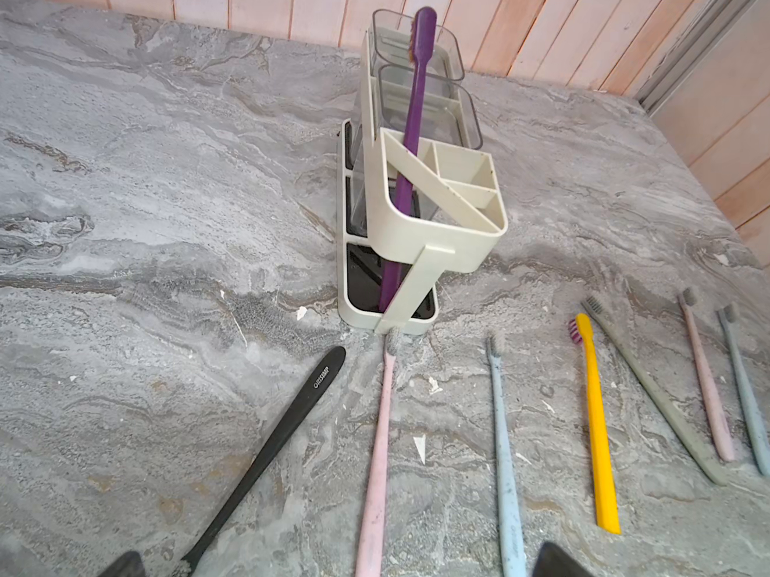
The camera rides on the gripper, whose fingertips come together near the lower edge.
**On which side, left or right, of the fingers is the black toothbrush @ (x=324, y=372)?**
left

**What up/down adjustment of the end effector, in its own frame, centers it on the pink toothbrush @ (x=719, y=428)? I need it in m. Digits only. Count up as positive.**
-0.135

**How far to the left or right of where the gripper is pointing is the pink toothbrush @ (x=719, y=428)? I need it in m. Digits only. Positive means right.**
0.341

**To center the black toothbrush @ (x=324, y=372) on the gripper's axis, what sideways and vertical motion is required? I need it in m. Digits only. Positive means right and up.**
-0.011, -0.059

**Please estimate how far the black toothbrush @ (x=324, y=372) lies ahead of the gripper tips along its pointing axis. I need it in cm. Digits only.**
18.0

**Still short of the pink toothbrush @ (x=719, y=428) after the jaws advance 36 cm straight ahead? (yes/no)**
No

